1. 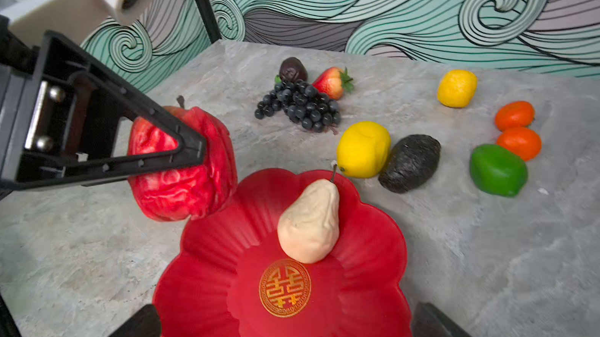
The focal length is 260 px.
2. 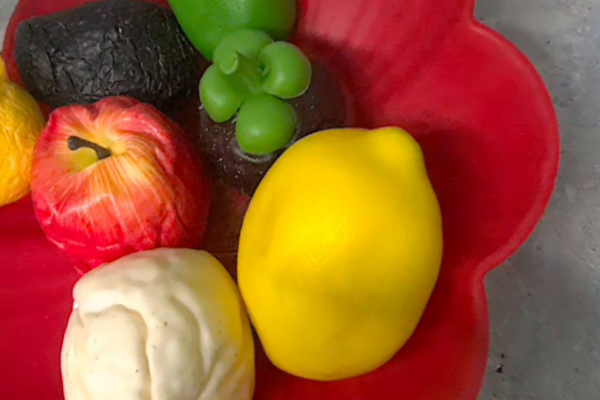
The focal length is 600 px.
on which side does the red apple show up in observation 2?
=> Left.
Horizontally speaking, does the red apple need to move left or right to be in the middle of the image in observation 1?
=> Right.
